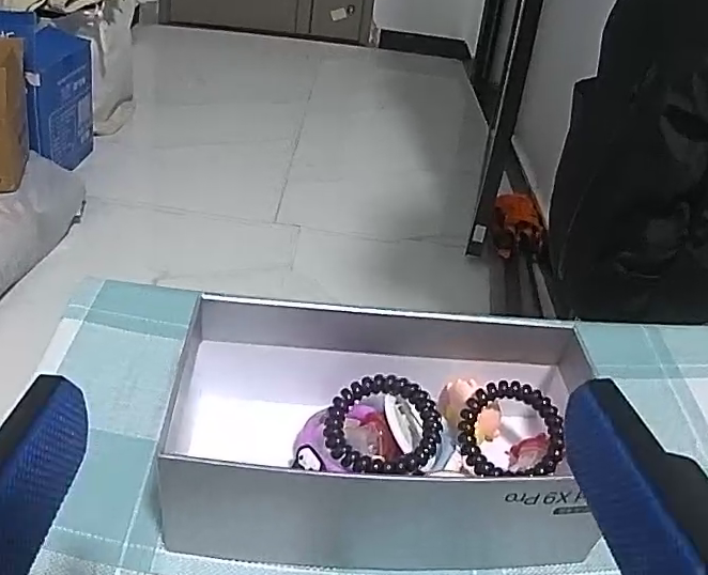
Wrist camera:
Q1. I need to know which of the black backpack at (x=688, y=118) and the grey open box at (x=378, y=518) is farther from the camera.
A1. the black backpack

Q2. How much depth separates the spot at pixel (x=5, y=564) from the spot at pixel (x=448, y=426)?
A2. approx. 23.5 cm

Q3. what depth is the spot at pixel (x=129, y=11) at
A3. approx. 144.5 cm

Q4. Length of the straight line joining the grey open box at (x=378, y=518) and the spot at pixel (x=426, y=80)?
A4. approx. 210.0 cm

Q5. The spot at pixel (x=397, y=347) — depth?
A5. approx. 31.0 cm

